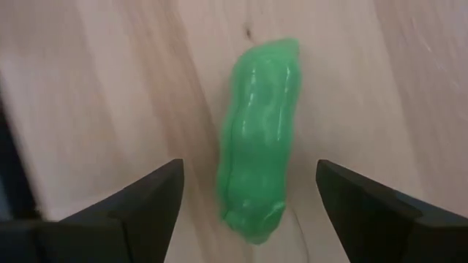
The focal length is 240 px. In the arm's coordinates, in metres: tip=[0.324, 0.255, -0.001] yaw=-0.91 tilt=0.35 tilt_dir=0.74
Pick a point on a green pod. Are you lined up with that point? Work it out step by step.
Green pod: at (257, 139)
Spot straight below the gripper: (256, 169)
Offset right in the picture: about -0.001 m
Offset up in the picture: about 0.015 m
Picture right, in the arm's axes = (cos(yaw), sin(yaw)) = (cos(-0.91), sin(-0.91)) = (0.614, -0.790)
Picture up, in the arm's axes = (-sin(yaw), cos(yaw)) = (0.790, 0.614)
Move = offset right * picture right + offset up * picture up = -0.001 * (0.614, -0.790) + 0.015 * (0.790, 0.614) = (0.011, 0.010) m
Target = tip + move = (0.324, 0.255) + (0.011, 0.010) = (0.335, 0.265) m
Length of the move = sqrt(0.011^2 + 0.010^2) = 0.015 m
Lined up (within 0.02 m)? 0.015 < 0.02, so yes
